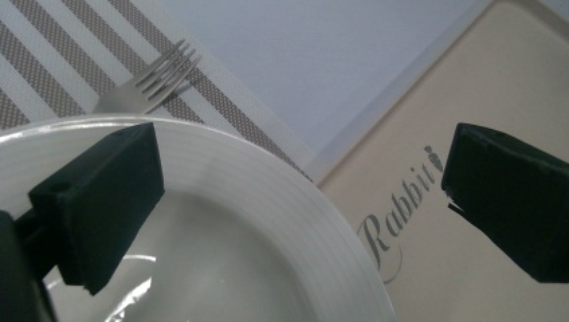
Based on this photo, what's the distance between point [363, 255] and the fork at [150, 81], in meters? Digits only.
0.153
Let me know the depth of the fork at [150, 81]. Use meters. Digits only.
0.175
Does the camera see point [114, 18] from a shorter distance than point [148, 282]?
no
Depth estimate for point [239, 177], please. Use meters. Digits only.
0.131
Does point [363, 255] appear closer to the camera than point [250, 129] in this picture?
yes
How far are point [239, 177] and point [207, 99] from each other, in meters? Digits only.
0.071
